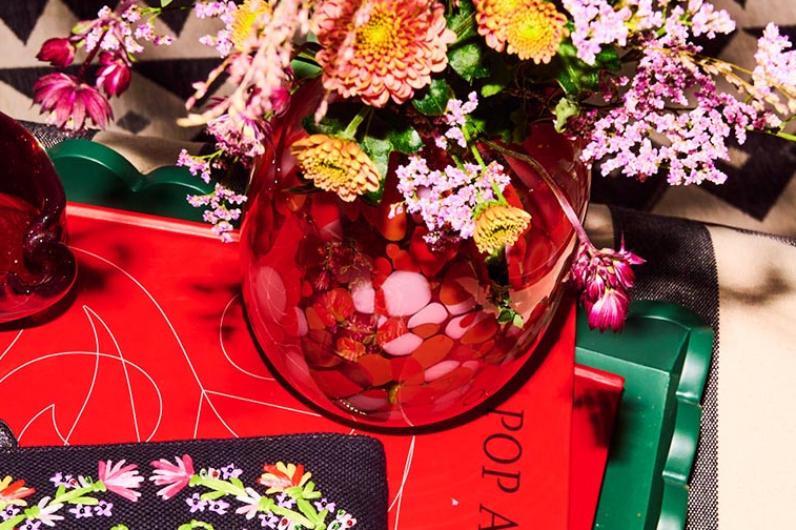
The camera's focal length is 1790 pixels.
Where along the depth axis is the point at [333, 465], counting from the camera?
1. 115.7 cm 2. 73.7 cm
2.
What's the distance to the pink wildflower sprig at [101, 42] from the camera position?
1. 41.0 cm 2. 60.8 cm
2.
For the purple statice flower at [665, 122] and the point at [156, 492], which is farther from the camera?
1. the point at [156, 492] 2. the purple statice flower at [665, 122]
1.
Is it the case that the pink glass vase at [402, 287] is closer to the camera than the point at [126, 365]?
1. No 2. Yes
2.
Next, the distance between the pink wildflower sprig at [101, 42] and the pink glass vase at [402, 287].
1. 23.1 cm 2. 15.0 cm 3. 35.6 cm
2.
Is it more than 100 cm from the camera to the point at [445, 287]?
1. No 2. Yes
1.
